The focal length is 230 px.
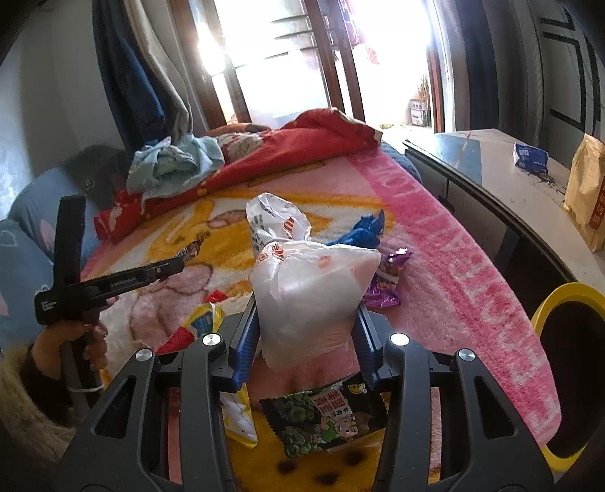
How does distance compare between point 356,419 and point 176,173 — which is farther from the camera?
point 176,173

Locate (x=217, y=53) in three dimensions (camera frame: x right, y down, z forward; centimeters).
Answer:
(-56.2, -123.1, 108.6)

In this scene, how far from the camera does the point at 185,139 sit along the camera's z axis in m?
0.59

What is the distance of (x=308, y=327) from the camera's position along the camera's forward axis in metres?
0.10

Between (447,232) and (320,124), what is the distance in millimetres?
405

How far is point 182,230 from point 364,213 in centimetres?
32.0

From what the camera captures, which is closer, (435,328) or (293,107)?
(435,328)

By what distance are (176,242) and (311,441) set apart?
368 millimetres

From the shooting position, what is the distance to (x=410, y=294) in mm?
197

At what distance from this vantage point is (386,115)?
7.869ft

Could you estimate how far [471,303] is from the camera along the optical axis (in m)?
0.17

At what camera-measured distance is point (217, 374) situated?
0.06 m

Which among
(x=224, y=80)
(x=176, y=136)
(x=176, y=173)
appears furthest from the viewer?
(x=224, y=80)

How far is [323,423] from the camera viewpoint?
4.72 inches

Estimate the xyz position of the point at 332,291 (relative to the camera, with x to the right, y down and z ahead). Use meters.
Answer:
(0.013, 0.022, 0.101)

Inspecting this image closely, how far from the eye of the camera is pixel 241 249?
0.31m

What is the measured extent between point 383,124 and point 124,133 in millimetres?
2639

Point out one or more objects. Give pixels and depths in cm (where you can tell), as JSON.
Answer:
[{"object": "yellow-rimmed bin", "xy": [560, 299]}, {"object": "white plastic bag", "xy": [310, 295], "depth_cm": 10.0}]
